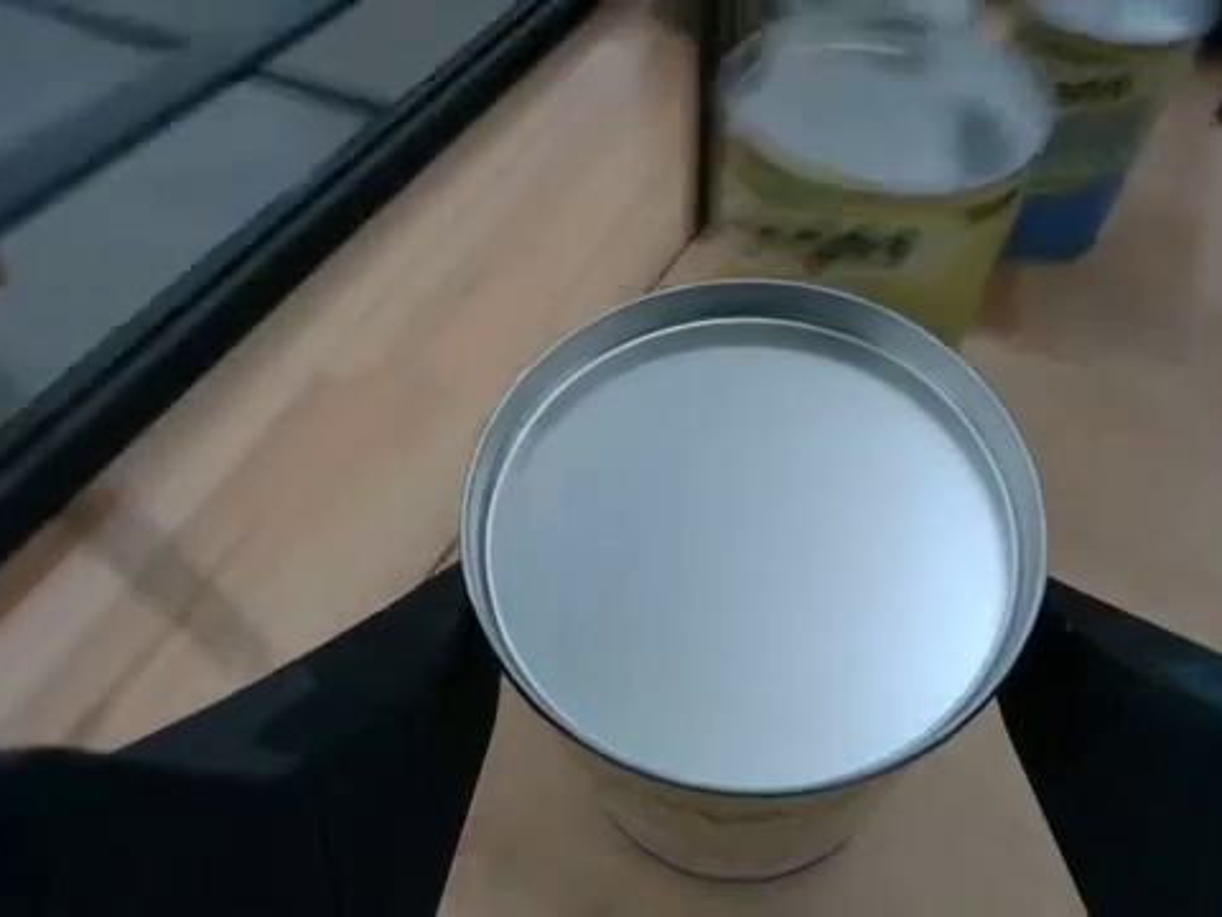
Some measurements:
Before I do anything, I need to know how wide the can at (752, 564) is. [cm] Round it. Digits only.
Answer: 6
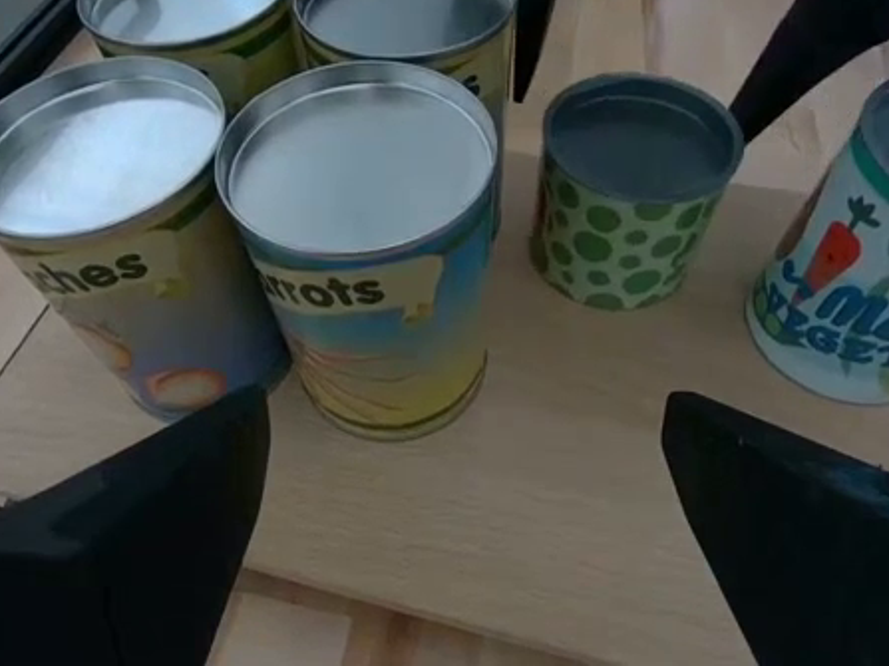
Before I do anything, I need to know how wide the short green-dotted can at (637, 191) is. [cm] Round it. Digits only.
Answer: 6
